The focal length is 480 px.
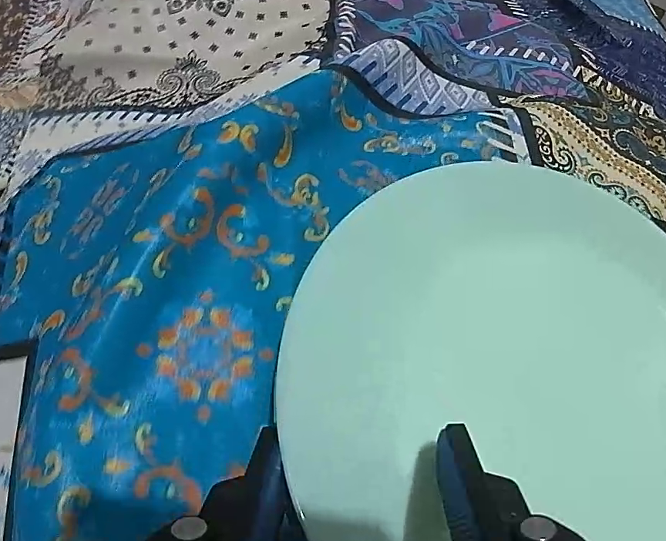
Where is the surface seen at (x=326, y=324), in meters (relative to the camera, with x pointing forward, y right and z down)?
(0.128, -0.002, 0.015)

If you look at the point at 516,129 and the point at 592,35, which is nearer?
the point at 516,129

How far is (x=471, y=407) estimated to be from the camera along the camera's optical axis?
0.13m

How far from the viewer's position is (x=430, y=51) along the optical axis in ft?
0.82

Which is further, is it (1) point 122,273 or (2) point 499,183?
(2) point 499,183

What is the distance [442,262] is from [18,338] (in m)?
0.17

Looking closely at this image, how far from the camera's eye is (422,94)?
23.7 cm

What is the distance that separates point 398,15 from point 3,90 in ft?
1.38

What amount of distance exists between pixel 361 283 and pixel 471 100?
16.2 cm

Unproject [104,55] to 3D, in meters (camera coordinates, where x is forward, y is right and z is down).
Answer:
(0.300, -0.172, -0.164)

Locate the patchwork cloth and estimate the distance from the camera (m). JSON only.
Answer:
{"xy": [153, 300], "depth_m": 0.135}

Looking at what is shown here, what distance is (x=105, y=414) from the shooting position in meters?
0.12

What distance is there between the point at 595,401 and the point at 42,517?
0.17 m

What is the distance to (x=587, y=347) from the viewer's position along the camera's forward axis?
0.481ft

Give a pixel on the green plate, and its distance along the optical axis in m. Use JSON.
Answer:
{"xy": [507, 353], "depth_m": 0.142}

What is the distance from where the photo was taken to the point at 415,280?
0.475 ft

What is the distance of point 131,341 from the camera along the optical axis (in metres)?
0.13

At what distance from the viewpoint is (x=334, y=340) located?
0.417 feet

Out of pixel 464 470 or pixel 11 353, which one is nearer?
pixel 464 470
